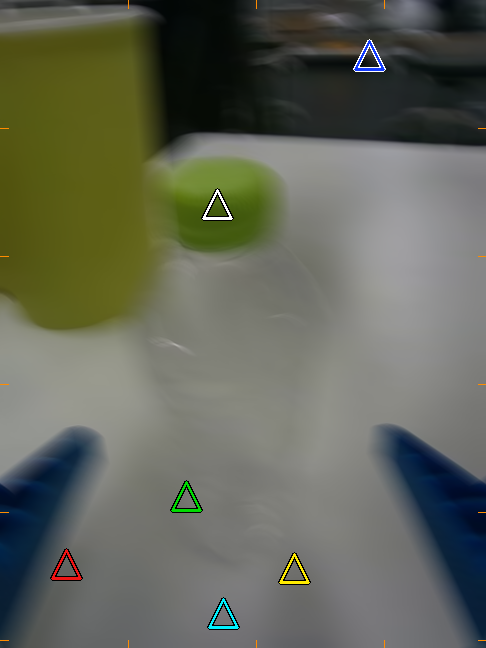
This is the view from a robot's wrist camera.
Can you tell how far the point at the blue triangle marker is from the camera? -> roughly 525.9 centimeters
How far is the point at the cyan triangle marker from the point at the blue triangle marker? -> roughly 653.3 centimeters
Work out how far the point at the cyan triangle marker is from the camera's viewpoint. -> roughly 20.2 centimeters
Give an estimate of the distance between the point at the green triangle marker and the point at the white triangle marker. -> roughly 20.6 centimeters
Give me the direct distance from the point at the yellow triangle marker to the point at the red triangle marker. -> roughly 12.8 centimeters
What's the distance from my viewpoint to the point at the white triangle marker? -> roughly 9.8 centimeters
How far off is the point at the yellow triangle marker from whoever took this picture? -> roughly 21.5 centimeters
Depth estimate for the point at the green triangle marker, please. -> roughly 24.9 centimeters
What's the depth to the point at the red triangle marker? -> roughly 22.2 centimeters
